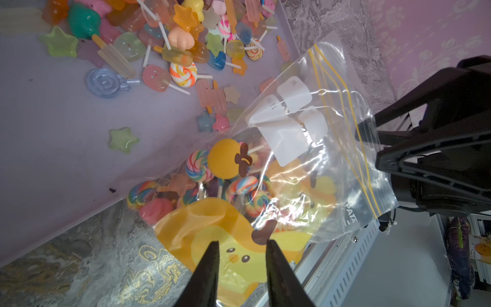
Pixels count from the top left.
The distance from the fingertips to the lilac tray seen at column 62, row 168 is 14.3 centimeters.
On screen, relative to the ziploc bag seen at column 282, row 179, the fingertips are lower.
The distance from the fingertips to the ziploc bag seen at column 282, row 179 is 5.9 centimeters.
